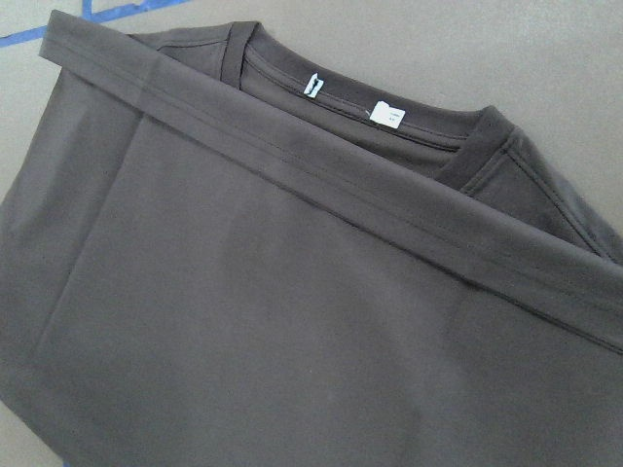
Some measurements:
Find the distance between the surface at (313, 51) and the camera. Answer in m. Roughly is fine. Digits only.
0.30
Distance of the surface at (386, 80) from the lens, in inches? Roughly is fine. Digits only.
11
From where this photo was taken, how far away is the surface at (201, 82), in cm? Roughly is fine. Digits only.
32
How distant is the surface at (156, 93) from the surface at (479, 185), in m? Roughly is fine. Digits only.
0.24
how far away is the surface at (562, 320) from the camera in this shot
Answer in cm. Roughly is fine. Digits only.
24
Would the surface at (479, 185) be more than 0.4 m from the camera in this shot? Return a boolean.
False
